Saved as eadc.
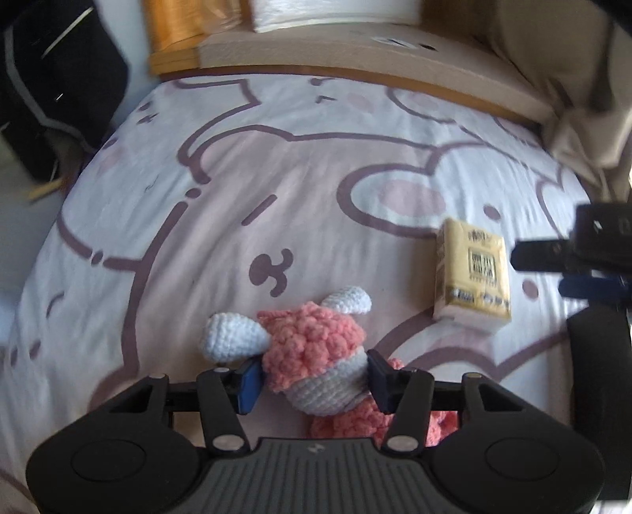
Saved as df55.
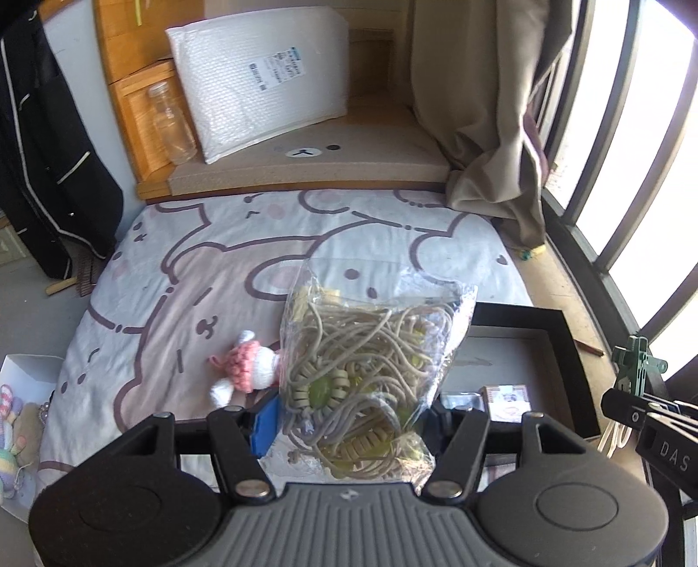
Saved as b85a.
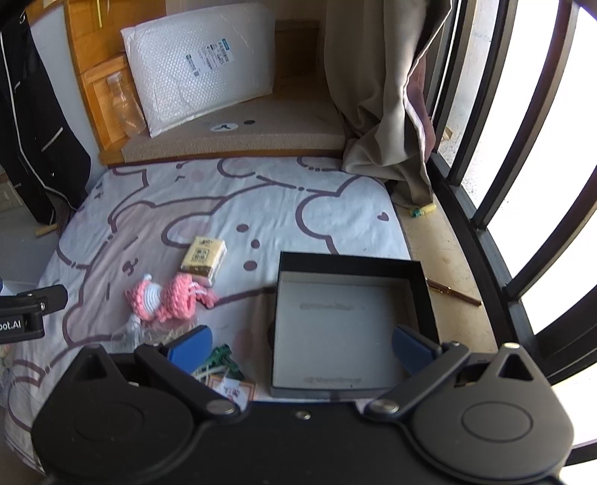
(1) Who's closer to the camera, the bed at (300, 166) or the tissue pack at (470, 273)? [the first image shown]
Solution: The tissue pack.
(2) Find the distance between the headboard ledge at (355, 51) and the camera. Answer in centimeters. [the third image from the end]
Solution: 29.1 cm.
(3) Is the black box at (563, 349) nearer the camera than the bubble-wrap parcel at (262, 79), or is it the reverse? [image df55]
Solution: The black box.
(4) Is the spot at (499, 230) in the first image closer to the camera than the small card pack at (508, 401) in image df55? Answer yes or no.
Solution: Yes.
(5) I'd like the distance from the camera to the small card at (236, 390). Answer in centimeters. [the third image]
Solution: 29.3 cm.
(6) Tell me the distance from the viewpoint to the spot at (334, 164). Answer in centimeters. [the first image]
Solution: 24.7 cm.
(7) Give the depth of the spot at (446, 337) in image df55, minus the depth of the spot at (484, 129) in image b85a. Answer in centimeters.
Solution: -26.0 cm.
